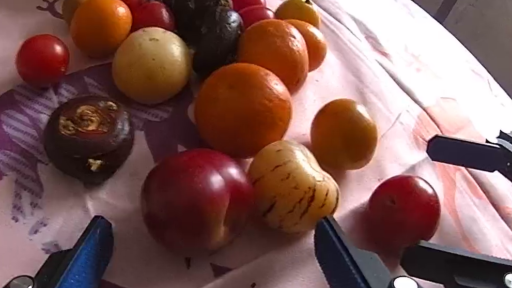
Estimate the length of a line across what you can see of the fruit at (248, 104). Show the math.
Real span ≈ 4.6 cm
Edges: (199, 134), (283, 84)
Span in pixels = √((283 - 199)² + (134 - 84)²) = 98 px
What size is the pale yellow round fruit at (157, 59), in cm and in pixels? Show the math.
Real span ≈ 4.1 cm
Edges: (126, 96), (178, 36)
Span in pixels = √((178 - 126)² + (96 - 36)²) = 79 px
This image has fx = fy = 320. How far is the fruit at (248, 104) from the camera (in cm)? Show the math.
Depth = focal length × real span / span in pixels = 320 × 4.6 / 98 = 15.0 cm
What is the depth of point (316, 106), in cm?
19.8
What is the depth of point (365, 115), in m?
0.154
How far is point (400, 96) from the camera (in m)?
0.225
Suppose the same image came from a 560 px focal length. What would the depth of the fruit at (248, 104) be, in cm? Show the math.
Depth = focal length × real span / span in pixels = 560 × 4.6 / 98 = 26.3 cm
